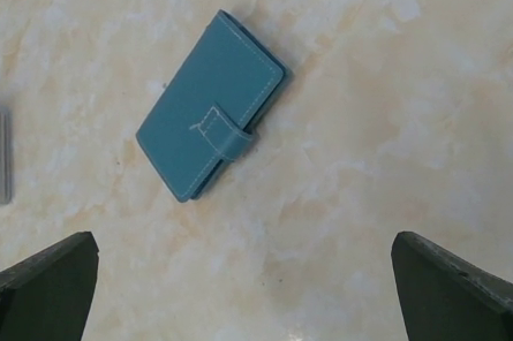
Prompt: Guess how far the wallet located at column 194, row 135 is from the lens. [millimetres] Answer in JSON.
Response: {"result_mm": 311}

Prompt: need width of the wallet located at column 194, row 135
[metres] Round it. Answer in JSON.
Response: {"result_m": 0.11}

